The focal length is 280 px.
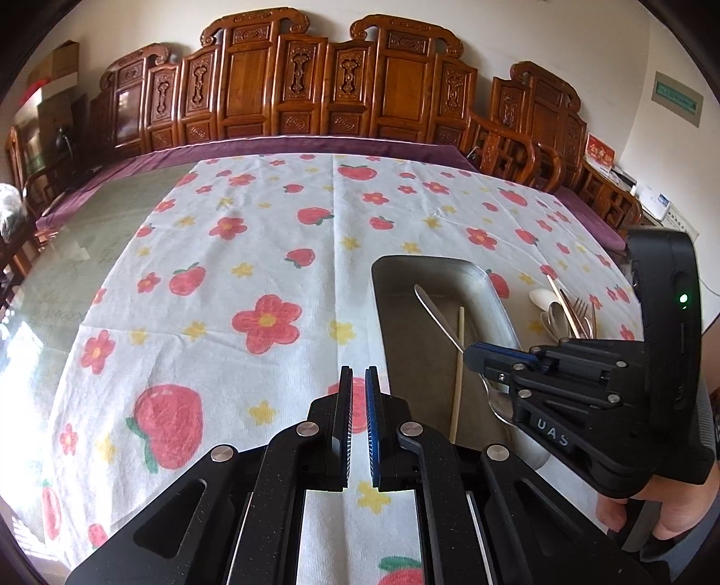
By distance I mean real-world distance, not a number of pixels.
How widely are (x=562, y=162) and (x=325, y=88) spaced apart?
1.00 m

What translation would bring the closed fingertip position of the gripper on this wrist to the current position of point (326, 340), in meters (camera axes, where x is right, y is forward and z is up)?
(-0.031, 0.124, 0.003)

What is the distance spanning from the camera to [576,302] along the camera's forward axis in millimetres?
337

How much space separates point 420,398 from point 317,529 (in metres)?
0.14

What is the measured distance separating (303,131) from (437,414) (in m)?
1.25

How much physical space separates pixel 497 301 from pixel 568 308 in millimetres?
156

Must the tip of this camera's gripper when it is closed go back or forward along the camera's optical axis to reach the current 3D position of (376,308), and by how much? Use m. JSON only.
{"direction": "forward", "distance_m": 0.082}

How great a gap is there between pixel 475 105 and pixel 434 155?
17.67 inches

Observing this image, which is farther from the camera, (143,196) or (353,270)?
(143,196)

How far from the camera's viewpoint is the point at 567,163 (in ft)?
3.66

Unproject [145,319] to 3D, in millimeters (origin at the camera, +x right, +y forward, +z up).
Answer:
(-239, 240, -14)

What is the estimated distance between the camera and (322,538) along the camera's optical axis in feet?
0.47

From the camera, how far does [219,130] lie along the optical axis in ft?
3.20

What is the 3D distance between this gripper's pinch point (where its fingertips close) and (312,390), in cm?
10.4

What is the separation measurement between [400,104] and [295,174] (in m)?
0.88

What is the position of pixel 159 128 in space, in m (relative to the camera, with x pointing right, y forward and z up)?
(-1.003, 0.890, 0.888)

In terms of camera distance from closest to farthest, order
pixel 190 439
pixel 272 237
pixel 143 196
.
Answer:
1. pixel 190 439
2. pixel 272 237
3. pixel 143 196

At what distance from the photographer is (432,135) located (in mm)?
1083

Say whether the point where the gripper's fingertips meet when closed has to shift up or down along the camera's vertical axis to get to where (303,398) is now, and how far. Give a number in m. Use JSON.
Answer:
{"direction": "down", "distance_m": 0.041}

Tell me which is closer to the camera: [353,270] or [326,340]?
[326,340]

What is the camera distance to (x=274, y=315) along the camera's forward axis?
0.873ft

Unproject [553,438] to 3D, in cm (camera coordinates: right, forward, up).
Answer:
(8.9, 9.3, -6.0)

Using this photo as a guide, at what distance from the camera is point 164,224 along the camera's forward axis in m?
0.35

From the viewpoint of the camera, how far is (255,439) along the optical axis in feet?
0.61

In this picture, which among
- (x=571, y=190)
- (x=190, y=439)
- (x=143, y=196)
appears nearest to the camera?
(x=190, y=439)

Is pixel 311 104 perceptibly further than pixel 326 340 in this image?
Yes

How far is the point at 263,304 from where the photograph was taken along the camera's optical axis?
27.3cm
